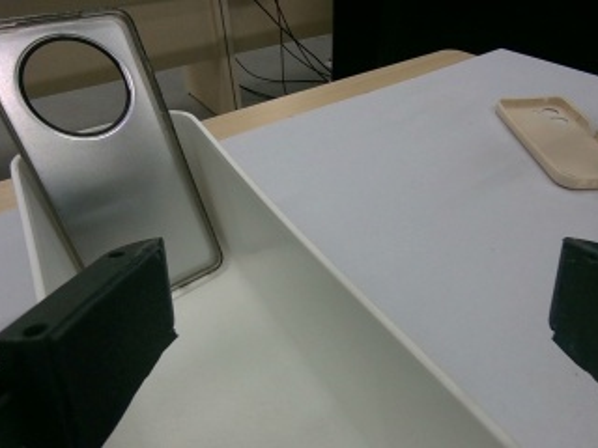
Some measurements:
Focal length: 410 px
Who's closer to the camera, the silver phone case at pixel (92, 140) or the white tray at pixel (307, 262)? The white tray.
What's the distance to pixel (520, 366) from the camera position? About 212 mm.
Would pixel (6, 251) be more than 200 mm from the camera in this shot? Reply YES or NO. YES.
Find the distance between pixel (412, 407) and the white tray at pixel (307, 262). About 65 mm.
Could you estimate how far pixel (412, 407) is from the camera? About 134 mm.
